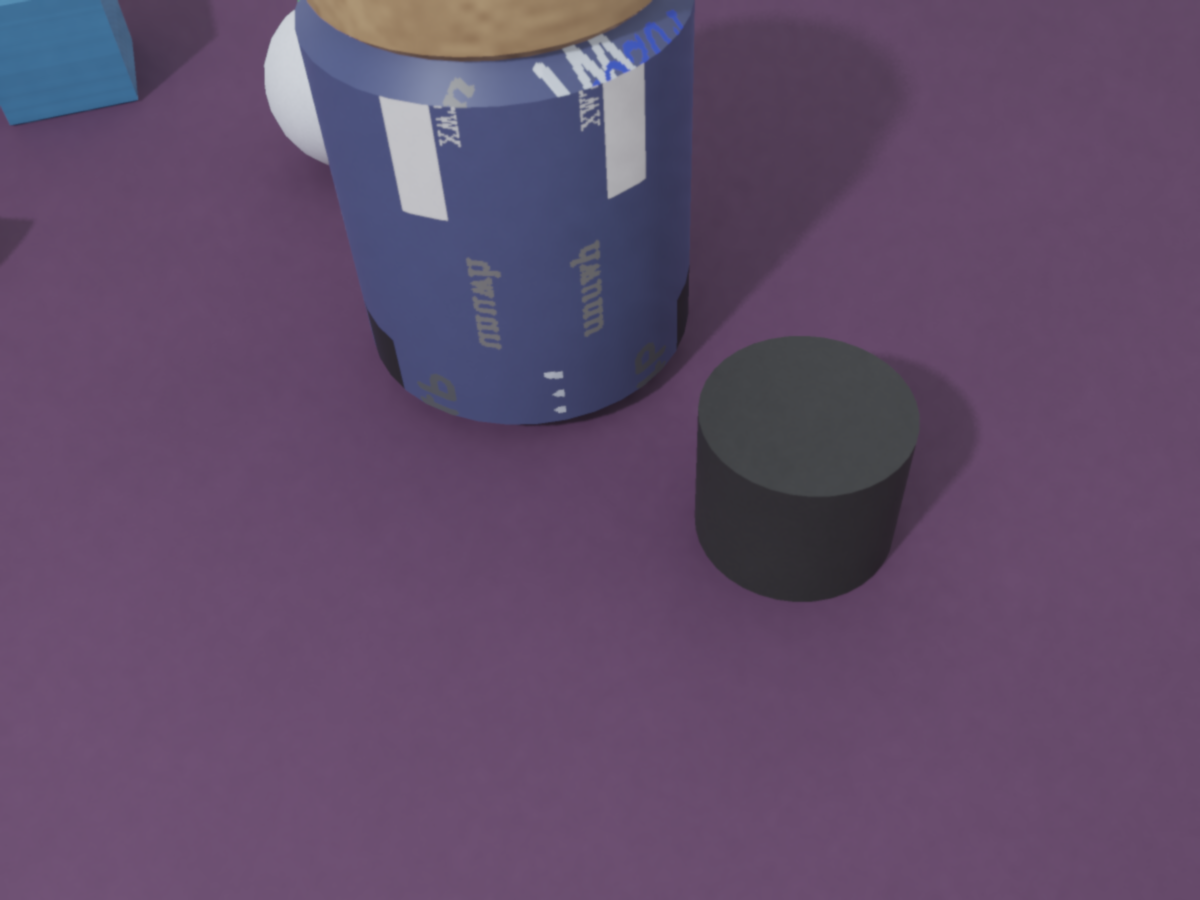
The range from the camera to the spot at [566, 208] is 20.0 centimeters.
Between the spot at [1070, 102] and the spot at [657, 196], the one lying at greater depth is the spot at [1070, 102].
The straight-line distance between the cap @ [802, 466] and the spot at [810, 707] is 4.1 centimeters.
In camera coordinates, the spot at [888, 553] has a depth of 22.0 centimeters.
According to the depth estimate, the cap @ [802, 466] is 19.5 centimeters from the camera.
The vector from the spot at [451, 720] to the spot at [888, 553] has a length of 8.6 centimeters.
